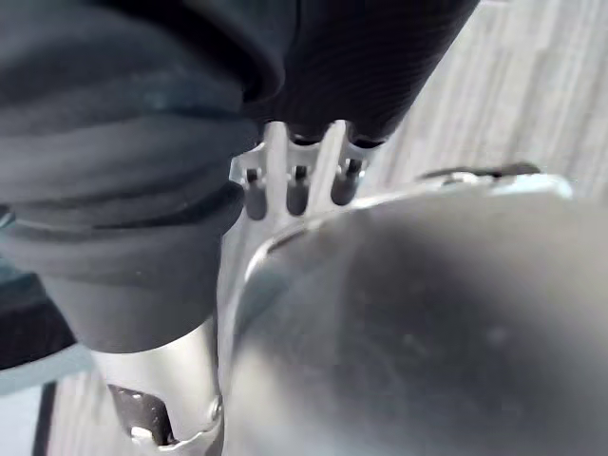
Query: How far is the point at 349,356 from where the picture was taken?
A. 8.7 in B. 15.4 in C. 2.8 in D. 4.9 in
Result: D
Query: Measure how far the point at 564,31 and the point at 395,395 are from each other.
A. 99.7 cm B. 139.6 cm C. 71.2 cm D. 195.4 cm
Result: C
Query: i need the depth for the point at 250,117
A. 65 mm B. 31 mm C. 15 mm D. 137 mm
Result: A
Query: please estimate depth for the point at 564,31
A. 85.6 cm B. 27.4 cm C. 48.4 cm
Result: C
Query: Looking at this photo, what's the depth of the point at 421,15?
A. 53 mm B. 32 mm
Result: A
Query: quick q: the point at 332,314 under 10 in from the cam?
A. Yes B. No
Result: A
